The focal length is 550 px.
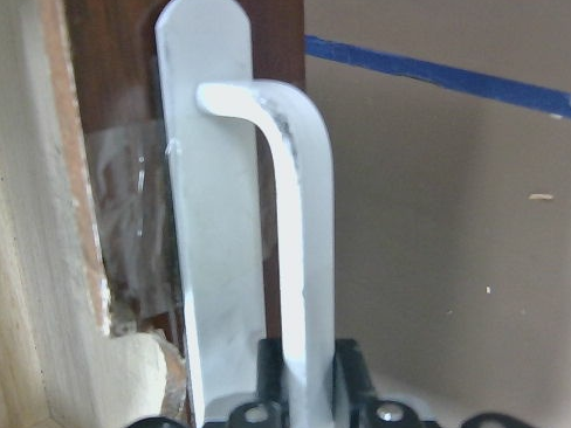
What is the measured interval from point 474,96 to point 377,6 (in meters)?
0.066

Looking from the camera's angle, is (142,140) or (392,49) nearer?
(142,140)

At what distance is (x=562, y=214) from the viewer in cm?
24.0

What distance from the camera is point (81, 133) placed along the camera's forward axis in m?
0.116

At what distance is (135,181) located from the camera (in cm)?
12.4

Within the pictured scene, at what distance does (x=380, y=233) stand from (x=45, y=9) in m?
0.224

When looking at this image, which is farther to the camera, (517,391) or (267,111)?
(517,391)

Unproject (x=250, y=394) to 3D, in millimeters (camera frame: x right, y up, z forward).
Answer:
(-8, -40, 120)

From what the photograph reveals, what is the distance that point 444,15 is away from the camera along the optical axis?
252 mm

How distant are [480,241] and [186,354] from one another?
0.174 m

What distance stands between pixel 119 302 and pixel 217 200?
0.113ft

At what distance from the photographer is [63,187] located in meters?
0.277

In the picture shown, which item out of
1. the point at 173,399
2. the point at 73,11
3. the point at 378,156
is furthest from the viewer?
the point at 378,156

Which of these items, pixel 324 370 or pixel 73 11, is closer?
pixel 73 11

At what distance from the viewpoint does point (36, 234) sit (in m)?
0.321

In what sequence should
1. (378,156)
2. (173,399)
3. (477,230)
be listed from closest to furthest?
(173,399), (477,230), (378,156)

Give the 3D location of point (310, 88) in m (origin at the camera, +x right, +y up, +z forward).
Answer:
(0.014, 0.070, 0.310)

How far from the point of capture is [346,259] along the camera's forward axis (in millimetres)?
324

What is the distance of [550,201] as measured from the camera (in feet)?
0.794

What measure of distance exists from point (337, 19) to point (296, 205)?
0.199 meters

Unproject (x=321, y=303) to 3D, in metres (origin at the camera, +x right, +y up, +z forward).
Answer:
(0.008, -0.021, 0.126)

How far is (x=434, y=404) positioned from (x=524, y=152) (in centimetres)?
15.2

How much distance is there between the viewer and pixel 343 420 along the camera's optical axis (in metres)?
0.131
